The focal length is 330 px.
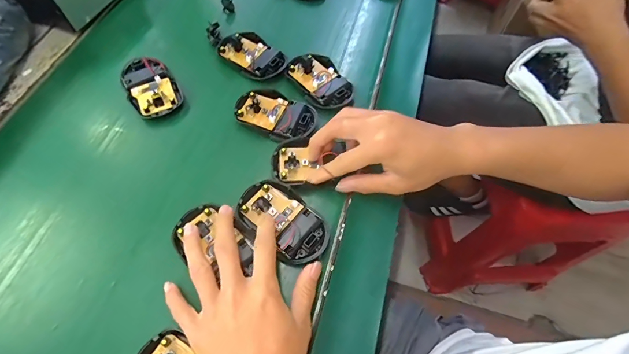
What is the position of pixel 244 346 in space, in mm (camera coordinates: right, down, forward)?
(-48, 117, 228)

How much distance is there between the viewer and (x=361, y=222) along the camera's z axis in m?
0.337

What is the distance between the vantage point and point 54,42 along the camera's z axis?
0.441 m

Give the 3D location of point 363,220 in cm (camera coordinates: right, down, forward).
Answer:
(5.1, 4.4, 33.8)

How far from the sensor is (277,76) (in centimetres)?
41.6

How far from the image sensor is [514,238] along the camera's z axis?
0.772m

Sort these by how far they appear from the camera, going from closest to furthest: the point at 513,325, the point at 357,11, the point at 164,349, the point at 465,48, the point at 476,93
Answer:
the point at 164,349
the point at 357,11
the point at 476,93
the point at 465,48
the point at 513,325

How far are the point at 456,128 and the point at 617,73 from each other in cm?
32.4

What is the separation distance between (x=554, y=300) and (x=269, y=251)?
3.730 ft

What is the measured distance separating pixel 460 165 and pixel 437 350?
26.4 cm

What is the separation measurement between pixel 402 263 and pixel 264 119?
33.98 inches

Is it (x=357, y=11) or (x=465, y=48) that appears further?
(x=465, y=48)

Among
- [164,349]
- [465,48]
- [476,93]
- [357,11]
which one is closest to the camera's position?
[164,349]

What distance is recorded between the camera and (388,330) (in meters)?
0.459

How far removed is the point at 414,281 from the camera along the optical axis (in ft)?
3.475

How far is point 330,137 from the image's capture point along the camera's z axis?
32.4cm

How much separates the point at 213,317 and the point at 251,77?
285mm

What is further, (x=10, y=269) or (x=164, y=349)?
(x=10, y=269)

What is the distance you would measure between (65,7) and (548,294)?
1.360m

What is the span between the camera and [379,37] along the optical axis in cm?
46.2

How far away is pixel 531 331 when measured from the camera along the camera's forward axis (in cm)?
99.1

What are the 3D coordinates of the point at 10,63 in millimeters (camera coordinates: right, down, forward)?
(-368, -137, 398)

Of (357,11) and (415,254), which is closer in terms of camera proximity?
(357,11)
